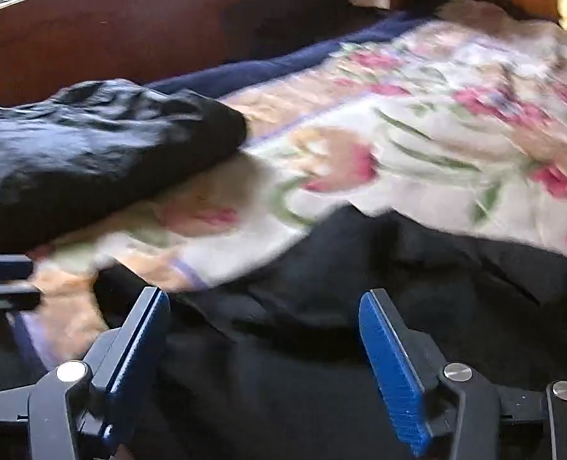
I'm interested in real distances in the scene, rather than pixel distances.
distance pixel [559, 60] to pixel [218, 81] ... 113.6 cm
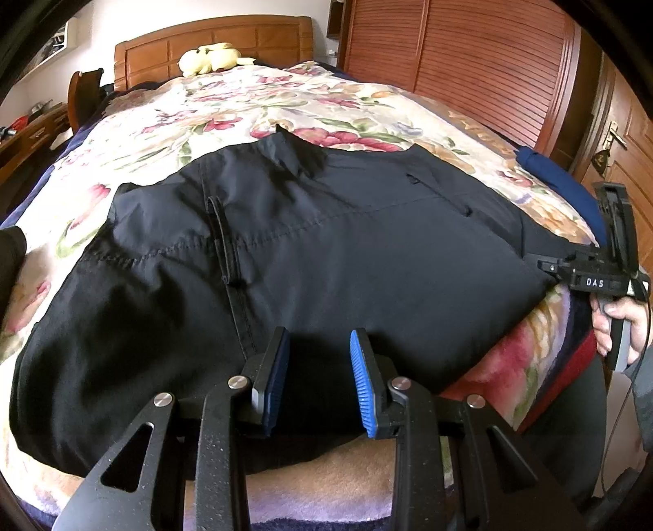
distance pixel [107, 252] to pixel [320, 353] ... 17.7 cm
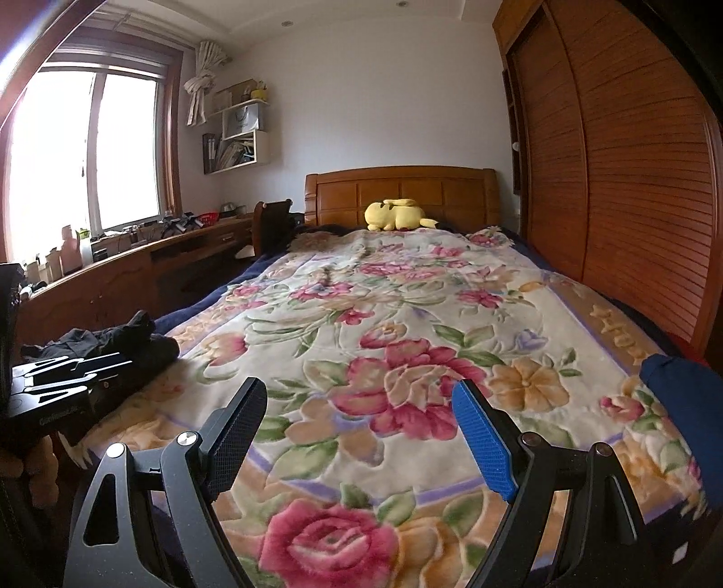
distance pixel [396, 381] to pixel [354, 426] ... 12.7 cm
